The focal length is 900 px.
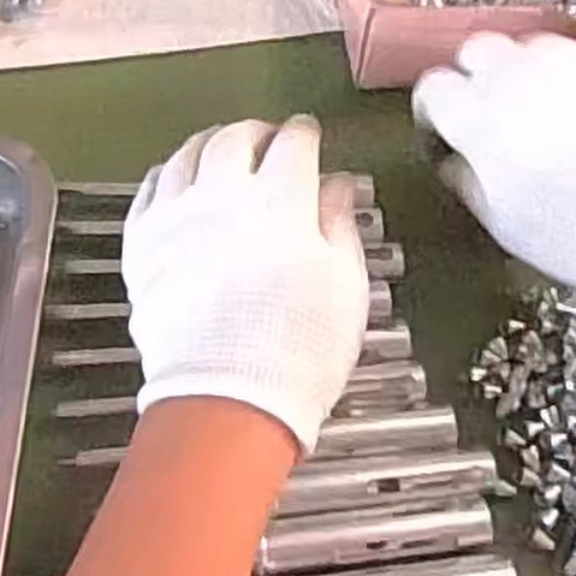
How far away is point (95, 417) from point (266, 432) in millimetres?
107

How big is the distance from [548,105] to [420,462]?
0.457 feet

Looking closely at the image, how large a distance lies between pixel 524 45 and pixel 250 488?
208mm

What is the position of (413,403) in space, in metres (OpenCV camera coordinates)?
(0.048, 0.044, 0.365)

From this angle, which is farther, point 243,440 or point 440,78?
point 440,78

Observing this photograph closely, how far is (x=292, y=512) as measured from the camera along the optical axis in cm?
33.7

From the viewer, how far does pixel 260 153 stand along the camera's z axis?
0.35 metres

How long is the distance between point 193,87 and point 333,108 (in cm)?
7.2

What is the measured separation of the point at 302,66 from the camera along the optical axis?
17.84 inches

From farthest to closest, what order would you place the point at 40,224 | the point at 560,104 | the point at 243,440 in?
the point at 40,224 → the point at 560,104 → the point at 243,440

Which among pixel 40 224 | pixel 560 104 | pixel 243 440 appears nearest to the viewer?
pixel 243 440

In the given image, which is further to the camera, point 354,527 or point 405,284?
point 405,284

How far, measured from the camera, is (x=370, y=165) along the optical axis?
41.4 cm

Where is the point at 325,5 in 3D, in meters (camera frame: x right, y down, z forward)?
(0.021, -0.152, 0.476)

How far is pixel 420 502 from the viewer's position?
13.61 inches

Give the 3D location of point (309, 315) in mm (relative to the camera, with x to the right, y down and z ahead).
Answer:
(7, 9, 301)

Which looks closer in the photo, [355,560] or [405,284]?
[355,560]

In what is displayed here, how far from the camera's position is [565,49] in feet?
1.17

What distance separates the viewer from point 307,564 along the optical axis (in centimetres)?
33.2

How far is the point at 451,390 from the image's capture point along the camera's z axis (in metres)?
0.37

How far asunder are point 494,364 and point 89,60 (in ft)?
0.82

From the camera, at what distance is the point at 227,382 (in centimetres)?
28.4

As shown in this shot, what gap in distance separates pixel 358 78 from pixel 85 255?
6.29 inches
